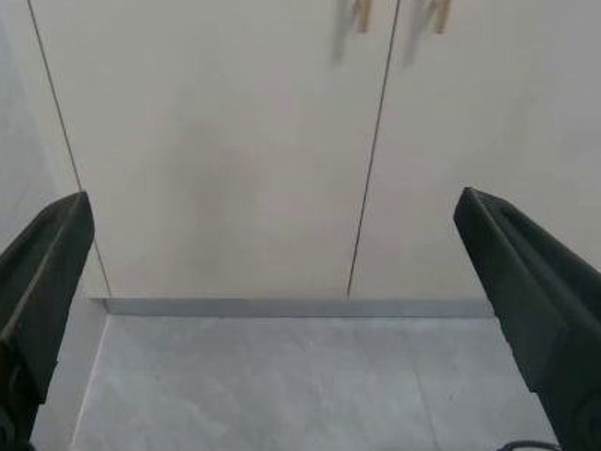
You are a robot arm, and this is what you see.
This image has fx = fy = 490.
- In terms of distance from the camera, does the surface at (595, 315) exceed the surface at (111, 2)?
- no
- In terms of distance from the camera, does the surface at (565, 215) exceed the surface at (116, 92)?
- yes
- In terms of distance from the camera, does the surface at (273, 24) exceed the surface at (224, 250)?
- no
- How far away does the surface at (540, 210) sit from the point where this was shot?
- 767 mm
